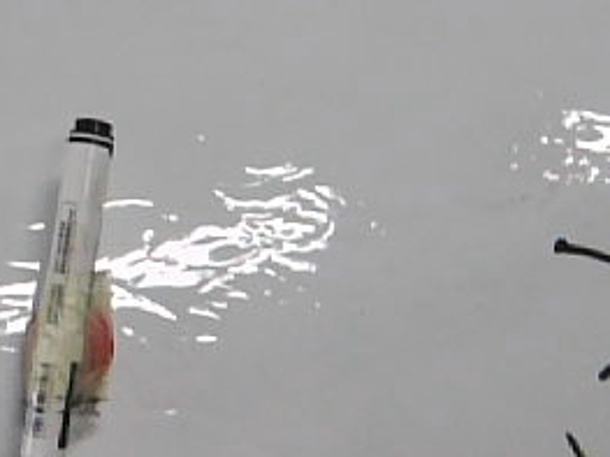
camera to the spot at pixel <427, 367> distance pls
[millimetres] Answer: I'd say 427 mm.
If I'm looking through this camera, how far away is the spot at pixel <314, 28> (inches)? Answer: Close to 16.9 in.
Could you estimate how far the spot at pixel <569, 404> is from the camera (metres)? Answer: It's about 0.442 m away.
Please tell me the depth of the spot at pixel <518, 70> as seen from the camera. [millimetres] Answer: Roughly 452 mm.
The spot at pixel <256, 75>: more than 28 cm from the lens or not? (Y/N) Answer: Y
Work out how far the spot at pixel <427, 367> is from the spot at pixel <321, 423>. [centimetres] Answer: roughly 4.6 cm
